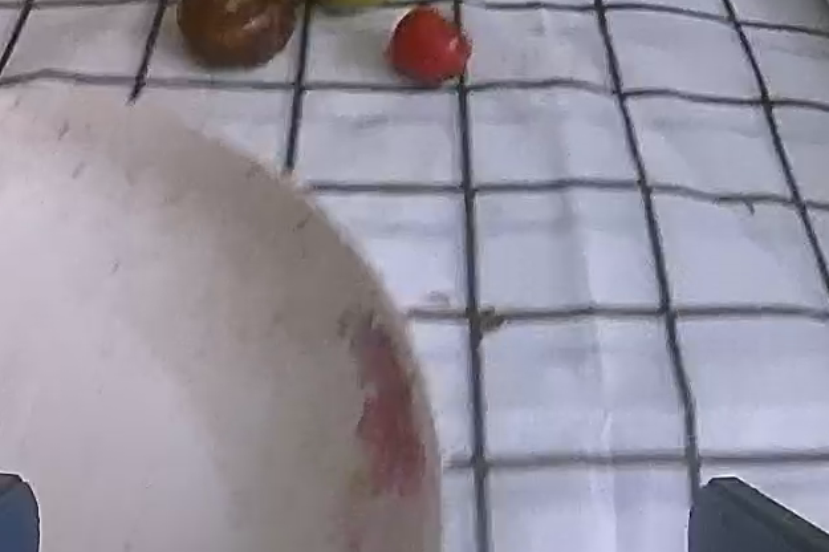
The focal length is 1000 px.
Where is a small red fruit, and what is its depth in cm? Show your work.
Location: (427, 48)
Endpoints: (398, 24), (460, 76)
Span in the image = sqrt((460 - 398)**2 + (76 - 24)**2) = 81 px
Physical span ~ 2.3 cm
Distance = focal length * physical span / span in the image = 1000 * 2.3 / 81 = 28.4 cm
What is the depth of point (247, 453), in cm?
20.2
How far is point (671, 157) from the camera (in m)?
0.266
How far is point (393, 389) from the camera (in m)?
0.189
